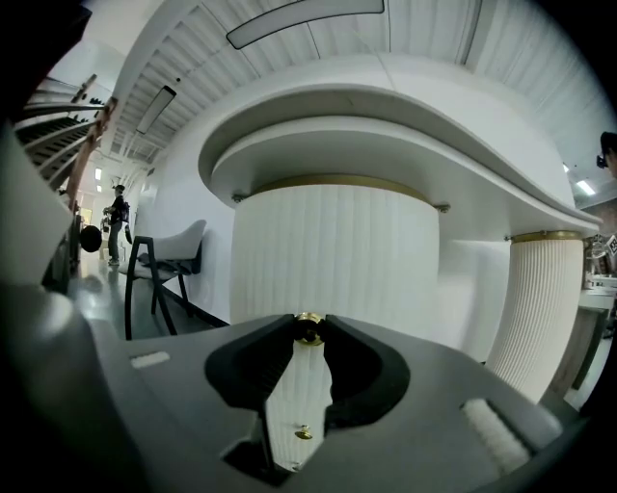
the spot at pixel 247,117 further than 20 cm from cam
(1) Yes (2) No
2
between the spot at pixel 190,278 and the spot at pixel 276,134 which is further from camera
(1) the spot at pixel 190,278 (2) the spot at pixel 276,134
1
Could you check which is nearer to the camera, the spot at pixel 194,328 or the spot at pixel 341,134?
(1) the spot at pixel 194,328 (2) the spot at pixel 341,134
2
